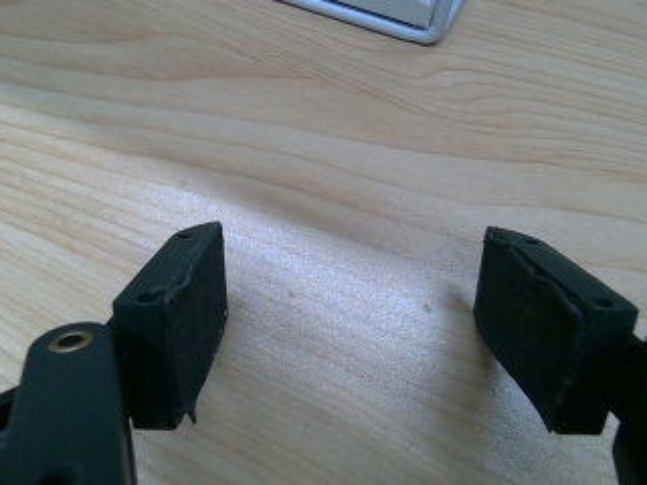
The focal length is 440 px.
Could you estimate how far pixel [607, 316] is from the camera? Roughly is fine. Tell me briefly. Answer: Measured from the camera, pixel [607, 316] is 62mm away.
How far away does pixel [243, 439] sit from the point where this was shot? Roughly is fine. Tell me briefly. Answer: Pixel [243, 439] sits 92mm from the camera.
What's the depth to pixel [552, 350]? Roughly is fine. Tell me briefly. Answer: The picture puts pixel [552, 350] at a depth of 69mm.
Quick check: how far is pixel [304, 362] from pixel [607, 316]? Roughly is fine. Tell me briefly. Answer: Taking depth into account, pixel [304, 362] and pixel [607, 316] are 61mm apart.
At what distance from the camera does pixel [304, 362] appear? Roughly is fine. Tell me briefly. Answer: The range from the camera to pixel [304, 362] is 100mm.
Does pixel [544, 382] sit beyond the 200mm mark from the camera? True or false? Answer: false
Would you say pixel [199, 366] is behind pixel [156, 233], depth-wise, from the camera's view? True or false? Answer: false
